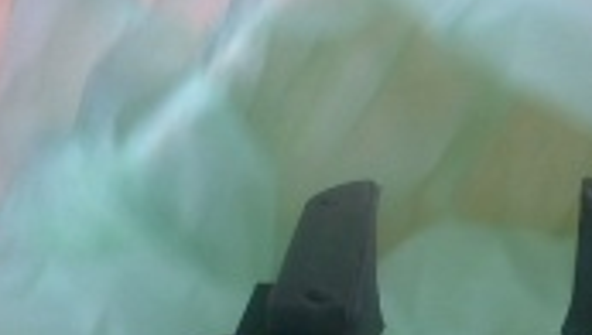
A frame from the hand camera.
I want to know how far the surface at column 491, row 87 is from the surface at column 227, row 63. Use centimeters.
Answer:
9.4 cm
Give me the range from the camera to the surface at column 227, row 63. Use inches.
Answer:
10.8 in
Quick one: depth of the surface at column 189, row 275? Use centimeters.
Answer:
26.0 cm
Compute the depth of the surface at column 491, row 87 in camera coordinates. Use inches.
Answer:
9.8 in
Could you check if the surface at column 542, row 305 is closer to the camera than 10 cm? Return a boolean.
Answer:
false
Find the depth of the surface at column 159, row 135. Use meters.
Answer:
0.273 m
